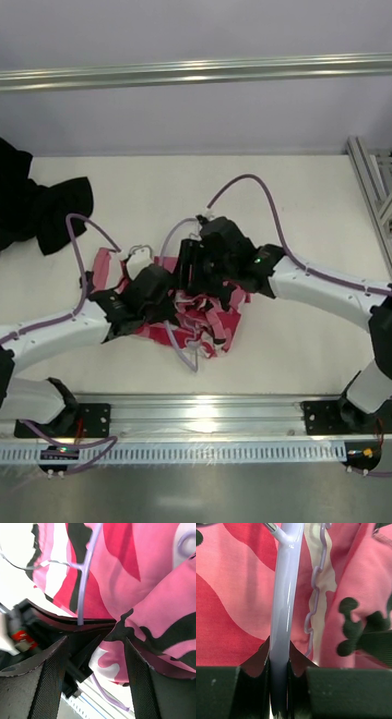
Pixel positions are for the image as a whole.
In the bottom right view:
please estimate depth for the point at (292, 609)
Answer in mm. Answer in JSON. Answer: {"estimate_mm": 86}
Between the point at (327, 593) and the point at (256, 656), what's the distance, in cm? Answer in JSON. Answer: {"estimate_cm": 12}
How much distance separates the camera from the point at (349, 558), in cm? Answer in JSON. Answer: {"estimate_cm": 14}
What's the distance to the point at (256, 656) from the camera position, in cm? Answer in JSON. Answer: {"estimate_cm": 10}
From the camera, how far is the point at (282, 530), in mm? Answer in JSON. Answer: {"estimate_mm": 76}
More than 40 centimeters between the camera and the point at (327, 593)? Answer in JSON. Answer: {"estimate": false}
